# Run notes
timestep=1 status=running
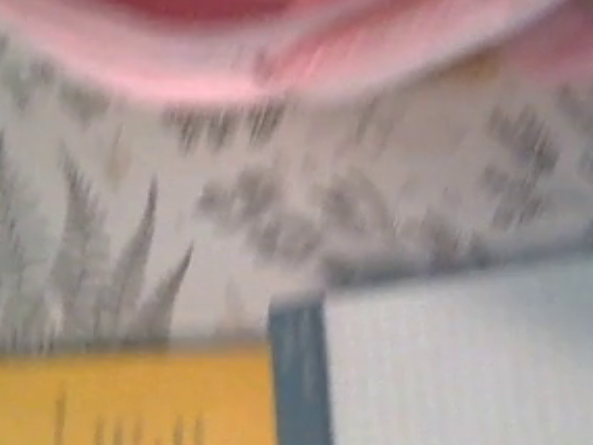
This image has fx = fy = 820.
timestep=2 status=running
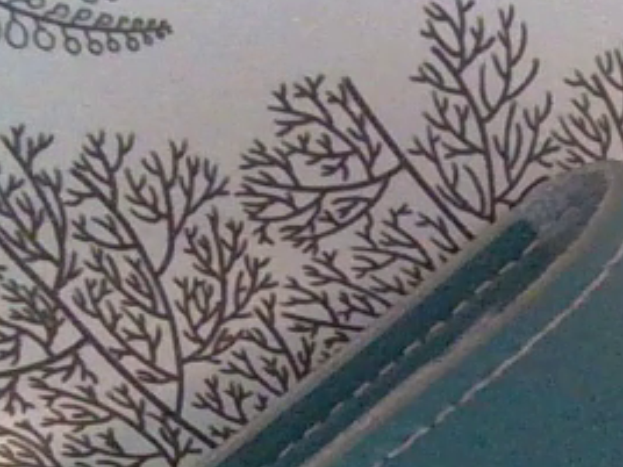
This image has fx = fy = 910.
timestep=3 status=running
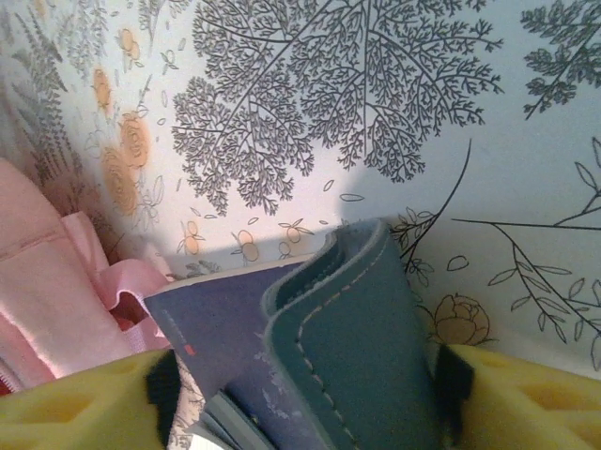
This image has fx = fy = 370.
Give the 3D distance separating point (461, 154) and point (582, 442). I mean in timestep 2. 30 millimeters
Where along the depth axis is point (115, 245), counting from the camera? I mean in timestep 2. 88 millimeters
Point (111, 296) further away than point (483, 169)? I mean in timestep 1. yep
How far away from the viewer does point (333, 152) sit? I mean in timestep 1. 254 millimeters
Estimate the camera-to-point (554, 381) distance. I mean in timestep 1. 187 millimeters
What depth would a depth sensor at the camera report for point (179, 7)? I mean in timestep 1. 221 millimeters
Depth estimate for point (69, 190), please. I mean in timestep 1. 297 millimeters
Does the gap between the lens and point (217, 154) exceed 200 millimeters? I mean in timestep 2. nope
